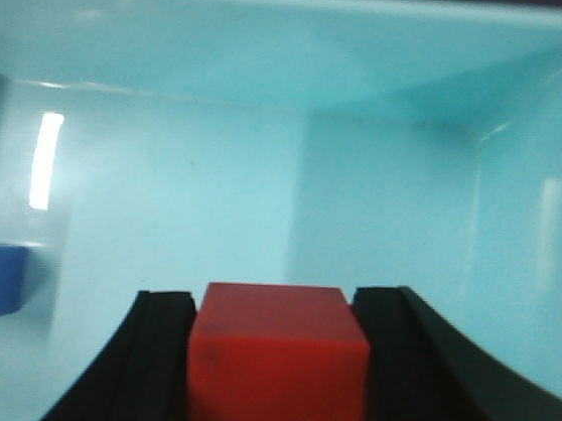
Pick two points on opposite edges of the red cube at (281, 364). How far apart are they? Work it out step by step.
Physical size ≈ 3.2 cm
Opposite edges: (188, 364), (368, 364)
Size in the image = 368 − 188 = 180 px
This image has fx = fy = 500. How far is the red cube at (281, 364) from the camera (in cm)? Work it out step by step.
Distance from the camera = focal length × physical size / size in the image = 500 × 3.2 / 180 = 8.9 cm
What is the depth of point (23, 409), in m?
0.27
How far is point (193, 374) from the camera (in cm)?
8.8
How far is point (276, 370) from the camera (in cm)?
8.8
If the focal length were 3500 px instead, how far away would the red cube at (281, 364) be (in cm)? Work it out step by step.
Distance from the camera = focal length × physical size / size in the image = 3500 × 3.2 / 180 = 62.2 cm
